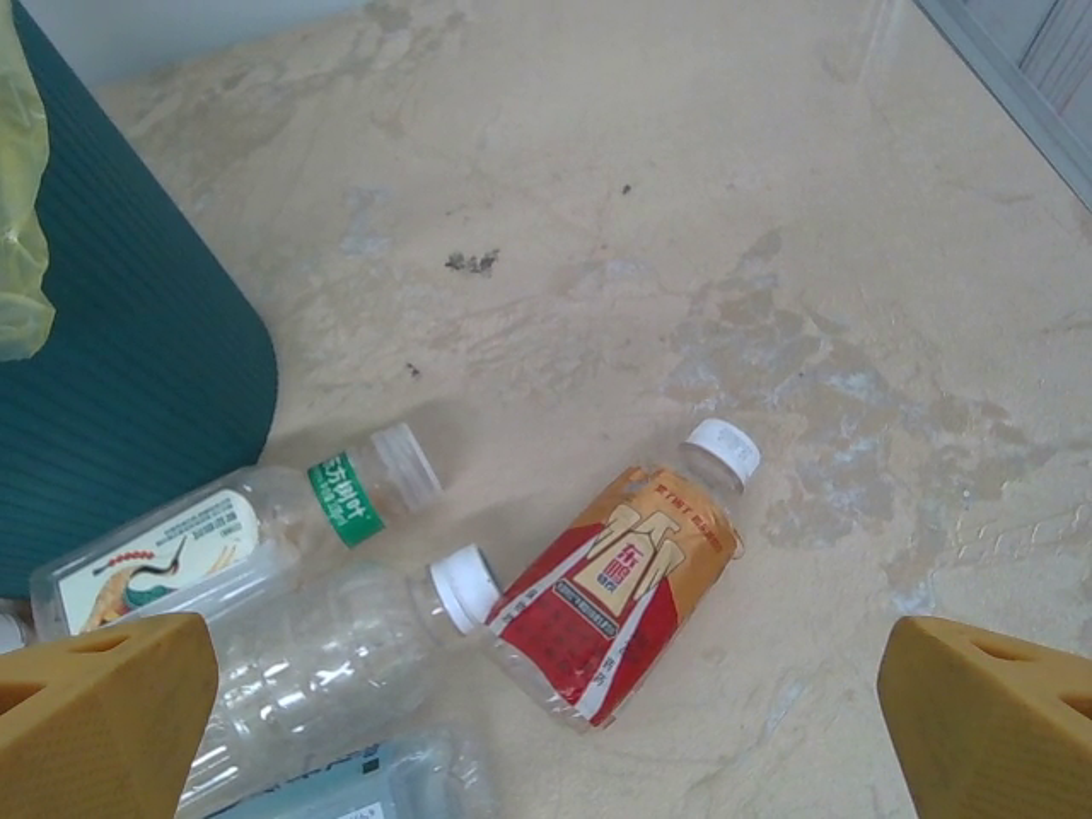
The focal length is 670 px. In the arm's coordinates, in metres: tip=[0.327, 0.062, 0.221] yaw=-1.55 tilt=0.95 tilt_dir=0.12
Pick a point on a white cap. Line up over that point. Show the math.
White cap: at (464, 580)
Going straight down, the gripper lands at: (613, 709)
Gap right in the picture: about -0.056 m
Gap up in the picture: about 0.046 m
Picture right, in the arm's axes = (cos(yaw), sin(yaw)) = (cos(-1.55), sin(-1.55)) = (0.021, -1.000)
Picture up, in the arm's axes = (-sin(yaw), cos(yaw)) = (1.000, 0.021)
Move = gap right * picture right + gap up * picture up = -0.056 * (0.021, -1.000) + 0.046 * (1.000, 0.021) = (0.045, 0.057) m
Goal = tip + move = (0.327, 0.062) + (0.045, 0.057) = (0.372, 0.119) m
Length of the move = sqrt(0.045^2 + 0.057^2) = 0.073 m
Lined up to begin with (within 0.02 m)? 0.073 >= 0.02, so no
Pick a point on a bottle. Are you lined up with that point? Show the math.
Bottle: at (248, 536)
Going straight down, the gripper lands at: (613, 709)
Gap right in the picture: about -0.145 m
Gap up in the picture: about 0.063 m
Picture right, in the arm's axes = (cos(yaw), sin(yaw)) = (cos(-1.55), sin(-1.55)) = (0.021, -1.000)
Picture up, in the arm's axes = (-sin(yaw), cos(yaw)) = (1.000, 0.021)
Move = gap right * picture right + gap up * picture up = -0.145 * (0.021, -1.000) + 0.063 * (1.000, 0.021) = (0.060, 0.146) m
Goal = tip + move = (0.327, 0.062) + (0.060, 0.146) = (0.387, 0.208) m
Length of the move = sqrt(0.060^2 + 0.146^2) = 0.158 m
Lined up (within 0.02 m)? 0.158 >= 0.02, so no
